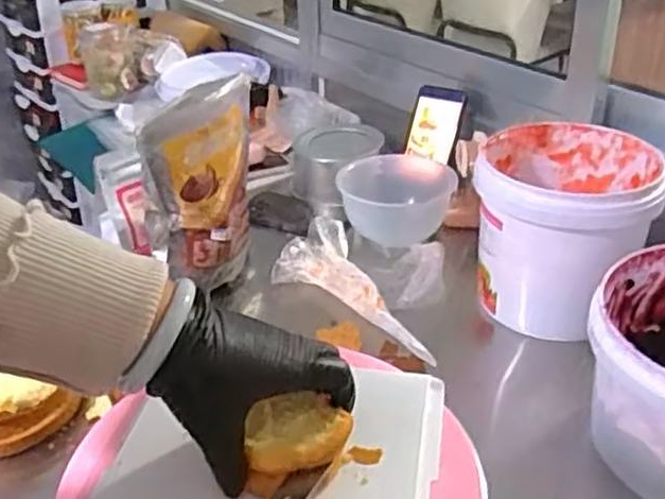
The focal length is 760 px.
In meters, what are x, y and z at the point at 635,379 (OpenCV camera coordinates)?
(0.240, 0.103, 0.603)

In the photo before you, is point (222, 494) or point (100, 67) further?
point (100, 67)

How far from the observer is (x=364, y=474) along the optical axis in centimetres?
51.2

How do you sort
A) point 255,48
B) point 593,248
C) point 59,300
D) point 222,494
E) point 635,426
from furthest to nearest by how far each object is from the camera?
1. point 255,48
2. point 593,248
3. point 635,426
4. point 222,494
5. point 59,300

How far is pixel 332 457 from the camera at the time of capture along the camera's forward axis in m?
0.495

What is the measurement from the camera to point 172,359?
0.451 meters

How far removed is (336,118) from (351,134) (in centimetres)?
7.9

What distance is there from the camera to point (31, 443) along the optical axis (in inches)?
28.63

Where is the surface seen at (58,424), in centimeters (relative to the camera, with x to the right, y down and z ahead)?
(-26.6, 17.0, 73.8)

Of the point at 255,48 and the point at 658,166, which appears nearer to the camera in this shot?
the point at 658,166

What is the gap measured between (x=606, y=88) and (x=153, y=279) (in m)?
0.714

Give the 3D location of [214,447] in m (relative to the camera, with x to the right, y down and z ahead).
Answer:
(-0.072, 0.121, 0.463)

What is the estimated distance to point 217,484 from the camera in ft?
1.634

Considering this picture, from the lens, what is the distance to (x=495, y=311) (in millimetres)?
867

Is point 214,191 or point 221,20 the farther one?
point 221,20

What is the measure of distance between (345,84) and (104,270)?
0.939 metres

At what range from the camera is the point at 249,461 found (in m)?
0.488

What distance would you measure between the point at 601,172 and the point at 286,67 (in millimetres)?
741

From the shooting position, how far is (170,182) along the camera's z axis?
0.814 m

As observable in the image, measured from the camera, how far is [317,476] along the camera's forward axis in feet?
1.599

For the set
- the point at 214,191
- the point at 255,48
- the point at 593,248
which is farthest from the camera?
the point at 255,48

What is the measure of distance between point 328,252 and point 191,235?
17.7 cm

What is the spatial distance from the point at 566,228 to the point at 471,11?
2.115m
